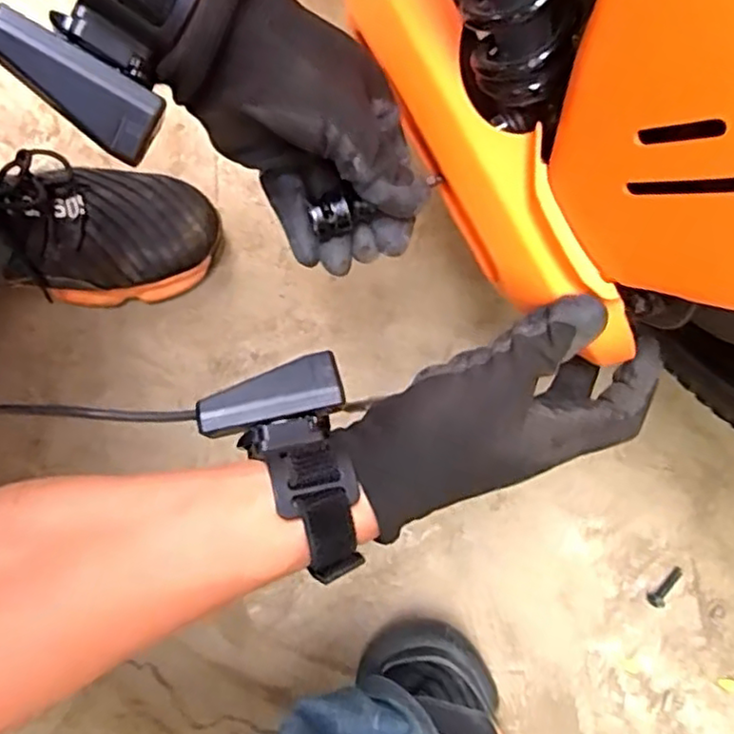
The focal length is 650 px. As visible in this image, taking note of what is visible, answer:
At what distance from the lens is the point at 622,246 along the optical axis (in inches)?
10.29

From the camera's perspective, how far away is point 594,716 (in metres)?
0.459

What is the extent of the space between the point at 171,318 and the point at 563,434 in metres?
0.336

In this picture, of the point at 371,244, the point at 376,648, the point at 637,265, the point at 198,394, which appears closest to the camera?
the point at 637,265

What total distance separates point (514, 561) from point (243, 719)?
22.0 centimetres

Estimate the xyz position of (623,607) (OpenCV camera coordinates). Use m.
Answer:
(0.186, 0.174, 0.474)

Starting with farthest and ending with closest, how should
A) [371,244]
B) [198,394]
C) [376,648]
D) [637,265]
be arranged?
[198,394] → [376,648] → [371,244] → [637,265]

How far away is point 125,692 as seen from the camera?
454 millimetres

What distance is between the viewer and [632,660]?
1.533 ft

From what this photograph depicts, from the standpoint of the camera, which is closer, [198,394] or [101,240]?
[101,240]

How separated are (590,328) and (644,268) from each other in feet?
0.124

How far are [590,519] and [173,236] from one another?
37.2cm

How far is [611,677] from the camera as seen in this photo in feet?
1.526

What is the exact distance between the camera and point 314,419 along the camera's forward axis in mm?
308

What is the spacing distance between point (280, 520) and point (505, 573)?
0.871 feet

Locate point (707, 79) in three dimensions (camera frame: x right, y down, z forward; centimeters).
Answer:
(10.1, -8.5, 19.4)

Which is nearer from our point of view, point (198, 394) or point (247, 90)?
point (247, 90)

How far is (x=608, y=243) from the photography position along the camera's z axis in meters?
0.268

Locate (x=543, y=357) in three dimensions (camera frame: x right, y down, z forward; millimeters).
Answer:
(79, -4, 291)

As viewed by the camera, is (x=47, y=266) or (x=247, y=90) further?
(x=47, y=266)

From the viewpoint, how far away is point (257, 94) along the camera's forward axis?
27.2 centimetres

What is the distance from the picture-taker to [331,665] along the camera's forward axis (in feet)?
1.510

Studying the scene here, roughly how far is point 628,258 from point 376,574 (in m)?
0.297
